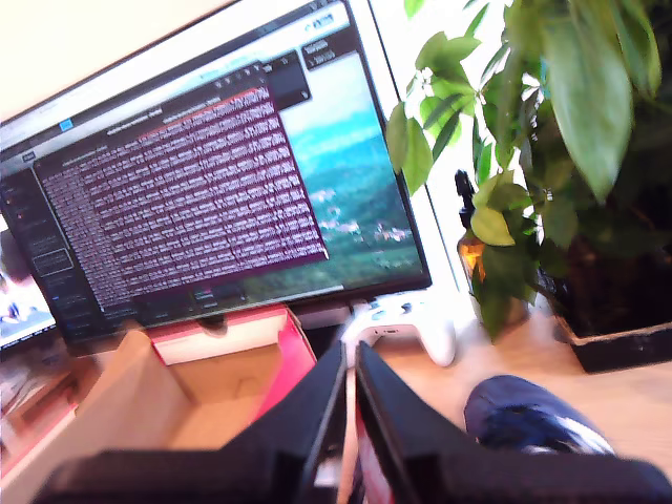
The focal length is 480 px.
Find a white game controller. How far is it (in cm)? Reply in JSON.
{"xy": [404, 315], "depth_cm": 59.4}
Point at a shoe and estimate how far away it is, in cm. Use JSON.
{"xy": [511, 414], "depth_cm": 35.4}
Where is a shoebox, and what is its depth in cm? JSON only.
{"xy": [221, 382], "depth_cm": 61.0}
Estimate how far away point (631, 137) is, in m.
0.369
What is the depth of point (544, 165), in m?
0.404
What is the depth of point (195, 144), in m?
0.522
